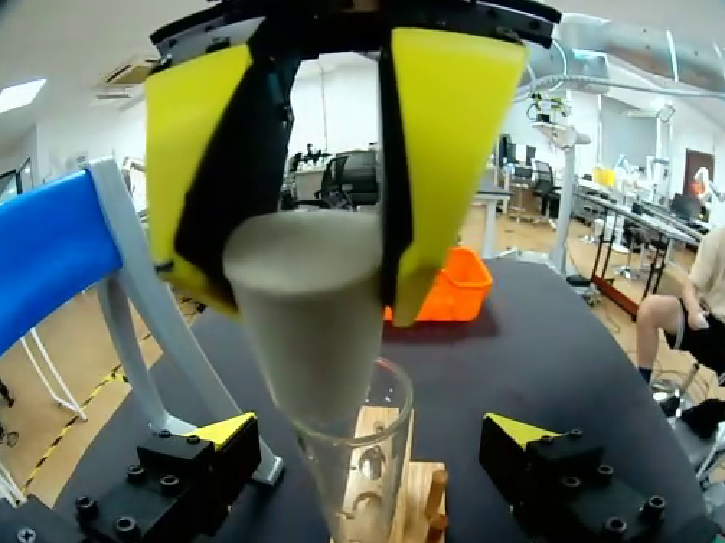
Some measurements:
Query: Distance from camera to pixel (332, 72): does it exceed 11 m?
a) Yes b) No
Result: b)
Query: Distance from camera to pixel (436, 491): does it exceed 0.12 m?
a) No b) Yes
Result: b)
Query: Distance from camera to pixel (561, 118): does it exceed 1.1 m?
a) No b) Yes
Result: b)
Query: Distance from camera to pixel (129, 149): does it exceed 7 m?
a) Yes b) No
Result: b)
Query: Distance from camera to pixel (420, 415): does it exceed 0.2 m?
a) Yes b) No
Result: a)
